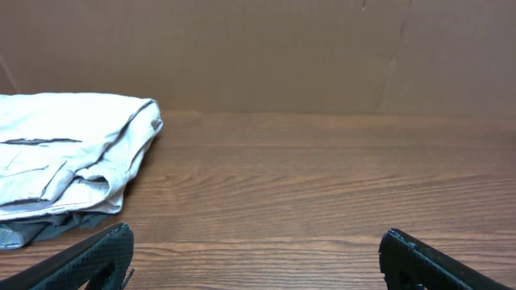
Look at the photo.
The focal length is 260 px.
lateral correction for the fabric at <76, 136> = Left
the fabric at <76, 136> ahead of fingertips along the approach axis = 250 millimeters
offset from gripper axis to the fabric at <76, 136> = Left by 247 millimeters, down by 72 millimeters
